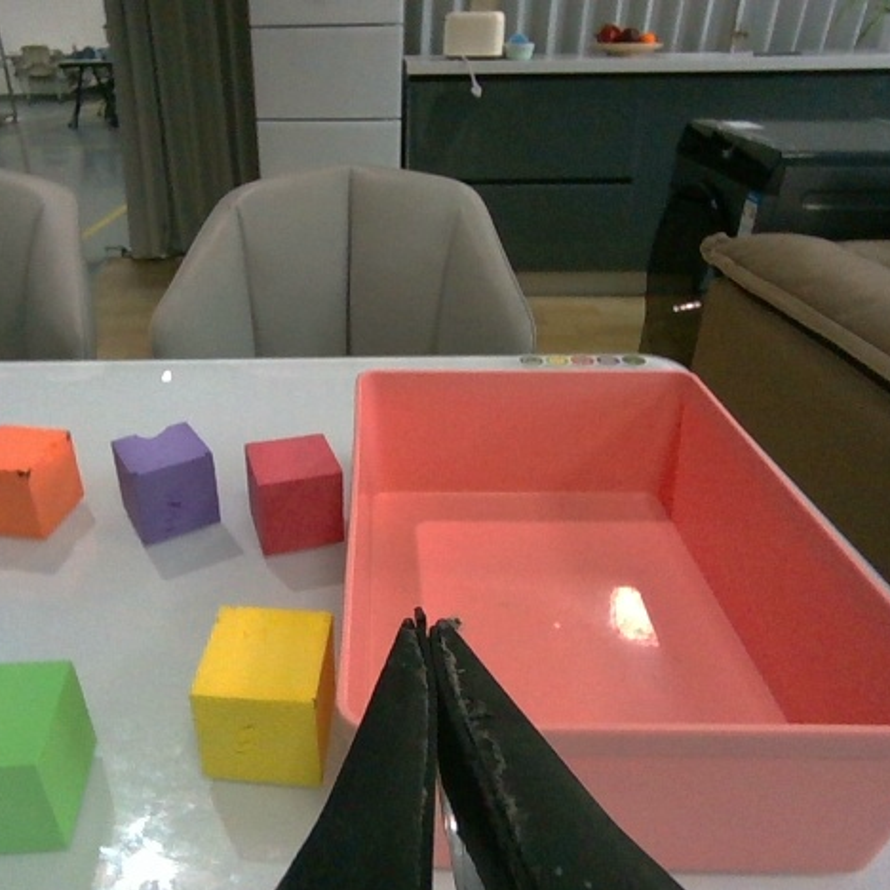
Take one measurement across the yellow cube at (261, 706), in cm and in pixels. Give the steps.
Actual size ≈ 8.4 cm
Edge pixels: (256, 780), (269, 609)
Size in the image = √((269 - 256)² + (780 - 609)²) = 171 px
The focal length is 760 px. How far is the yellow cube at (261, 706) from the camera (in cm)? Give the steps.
Depth = focal length · actual size / size in the image = 760 · 8.4 / 171 = 37.3 cm
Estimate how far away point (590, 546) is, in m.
0.541
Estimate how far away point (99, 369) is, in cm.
83.5
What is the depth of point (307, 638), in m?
0.379
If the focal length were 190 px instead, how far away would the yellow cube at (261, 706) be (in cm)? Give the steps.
Depth = focal length · actual size / size in the image = 190 · 8.4 / 171 = 9.3 cm
